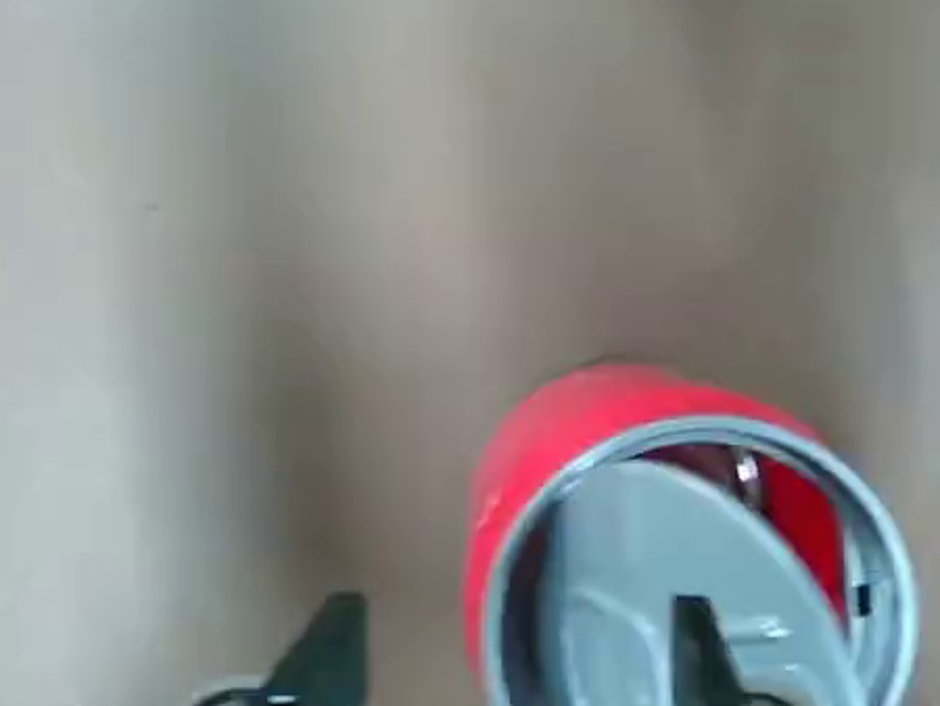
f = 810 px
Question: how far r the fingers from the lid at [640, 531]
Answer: The lid at [640, 531] is 5.7 in away.

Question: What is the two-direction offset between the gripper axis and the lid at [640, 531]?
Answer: Shift 1.3 in to the right and 1.1 in down.

